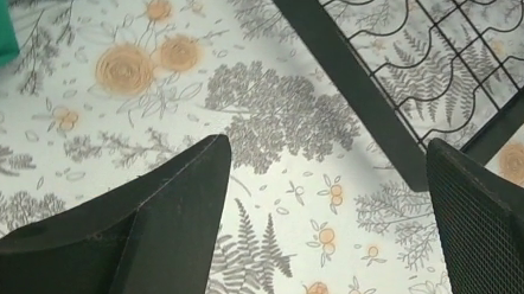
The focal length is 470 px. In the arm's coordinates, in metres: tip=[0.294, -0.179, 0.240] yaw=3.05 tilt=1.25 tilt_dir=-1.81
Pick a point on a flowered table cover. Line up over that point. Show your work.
Flowered table cover: at (165, 52)
Going straight down, the gripper lands at: (201, 206)
Offset right in the image ≈ -0.039 m
Offset up in the image ≈ 0.112 m
Image right, in the arm's axes = (cos(yaw), sin(yaw)) = (cos(3.05), sin(3.05)) = (-0.996, 0.091)
Image up, in the arm's axes = (-sin(yaw), cos(yaw)) = (-0.091, -0.996)
Move = offset right × image right + offset up × image up = -0.039 × (-0.996, 0.091) + 0.112 × (-0.091, -0.996) = (0.029, -0.115) m
Goal = tip + move = (0.294, -0.179) + (0.029, -0.115) = (0.323, -0.294) m
Distance to move = √(0.029² + (-0.115)²) = 0.119 m
Lined up before moving (within 0.02 m)? 0.119 ≥ 0.02, so no
